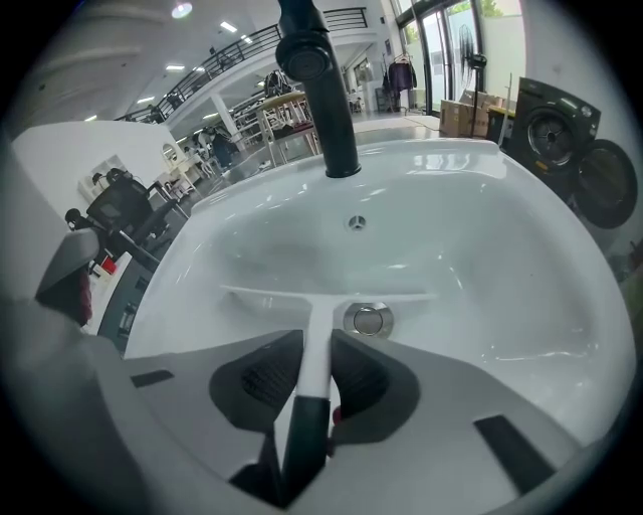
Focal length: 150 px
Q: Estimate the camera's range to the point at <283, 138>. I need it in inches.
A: 39.2 in
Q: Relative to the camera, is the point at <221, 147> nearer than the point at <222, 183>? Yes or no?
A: No
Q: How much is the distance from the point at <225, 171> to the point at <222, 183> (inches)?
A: 39.5 in
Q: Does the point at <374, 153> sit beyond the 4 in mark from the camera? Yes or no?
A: Yes
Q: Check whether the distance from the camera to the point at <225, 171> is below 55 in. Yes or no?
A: No
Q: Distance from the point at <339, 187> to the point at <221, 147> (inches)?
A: 192.0 in
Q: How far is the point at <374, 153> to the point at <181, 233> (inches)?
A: 14.1 in
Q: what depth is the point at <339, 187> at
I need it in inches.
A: 7.0 in
